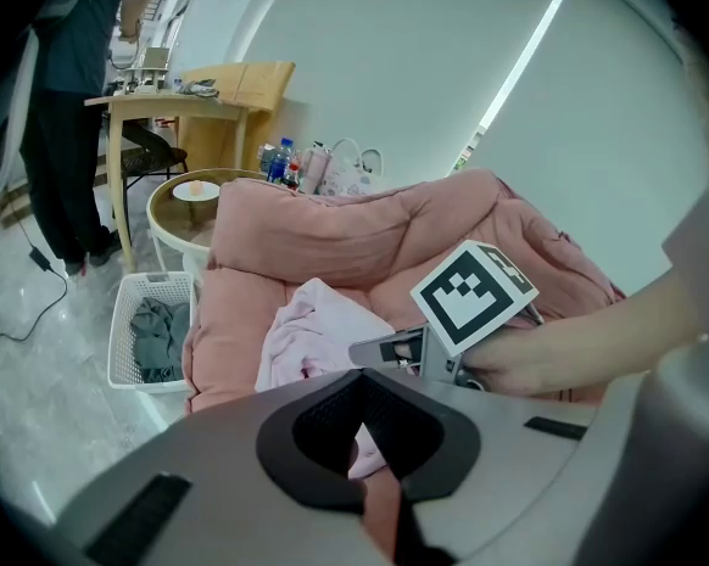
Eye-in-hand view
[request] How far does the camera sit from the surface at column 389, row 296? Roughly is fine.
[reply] 0.45m
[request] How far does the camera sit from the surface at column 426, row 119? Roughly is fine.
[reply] 0.67m
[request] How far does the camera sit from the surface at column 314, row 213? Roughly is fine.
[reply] 0.33m
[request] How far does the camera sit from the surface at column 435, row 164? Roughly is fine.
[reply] 0.77m
